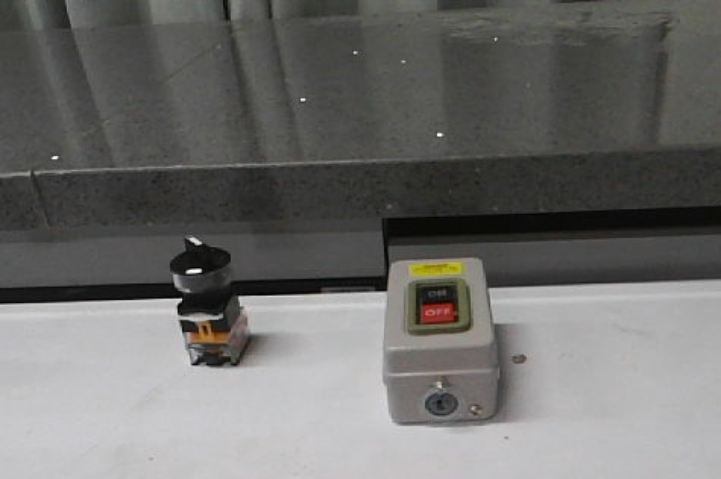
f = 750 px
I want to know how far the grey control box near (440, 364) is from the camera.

Roughly 0.371 m.

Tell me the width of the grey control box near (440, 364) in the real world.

That'd be about 0.055 m.

